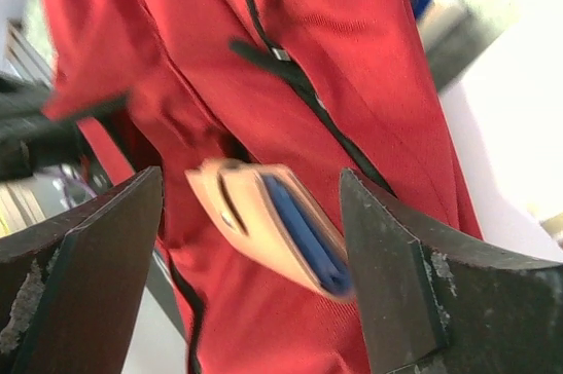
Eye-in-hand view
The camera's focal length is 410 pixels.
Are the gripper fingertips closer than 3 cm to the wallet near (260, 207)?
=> no
